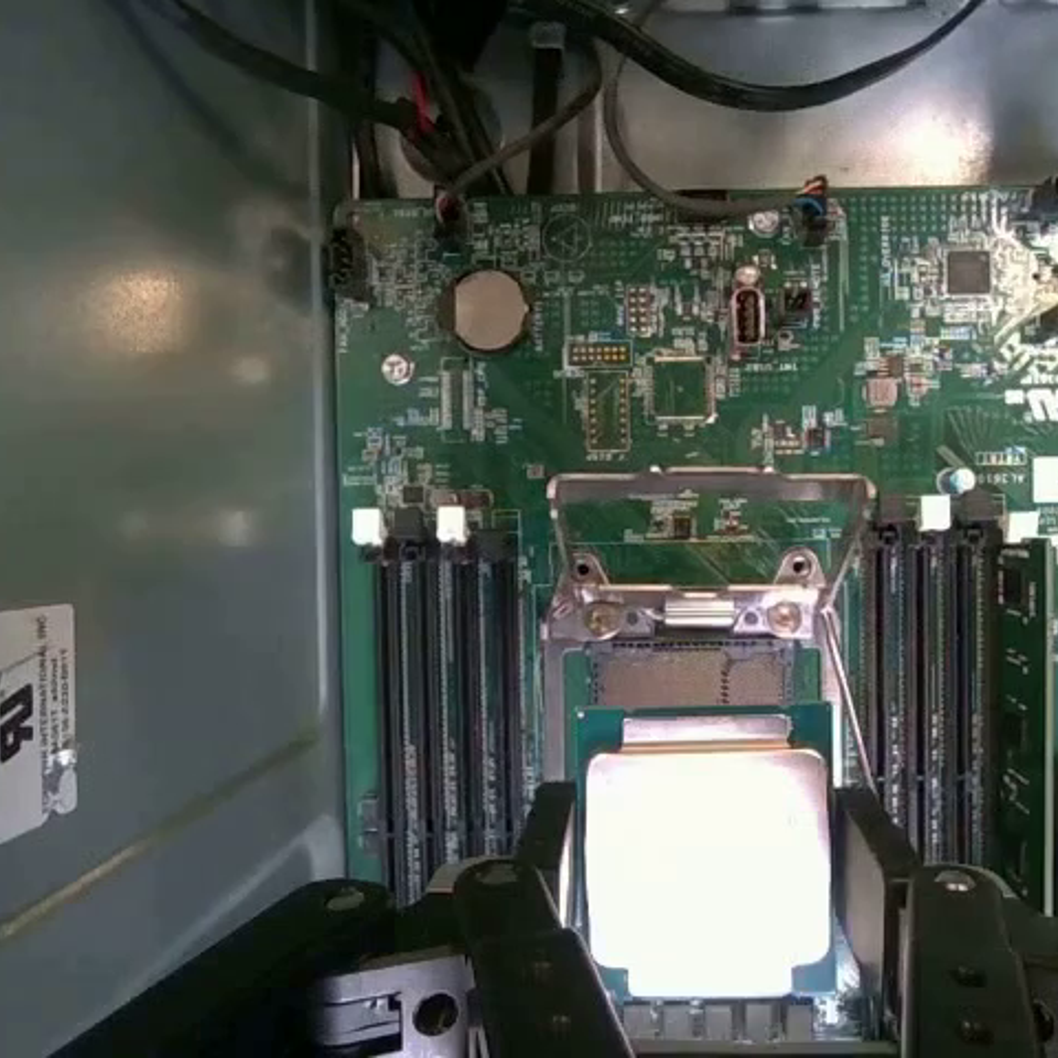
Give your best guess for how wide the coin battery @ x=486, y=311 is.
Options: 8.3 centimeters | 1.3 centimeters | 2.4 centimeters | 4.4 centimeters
2.4 centimeters
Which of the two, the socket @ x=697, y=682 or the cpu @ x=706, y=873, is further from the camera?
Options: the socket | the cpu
the socket
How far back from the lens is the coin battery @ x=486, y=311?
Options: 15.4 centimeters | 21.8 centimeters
21.8 centimeters
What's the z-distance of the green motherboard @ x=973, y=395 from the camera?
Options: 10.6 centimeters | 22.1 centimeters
22.1 centimeters
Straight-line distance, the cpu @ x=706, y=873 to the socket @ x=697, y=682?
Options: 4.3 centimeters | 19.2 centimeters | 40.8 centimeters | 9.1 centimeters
9.1 centimeters
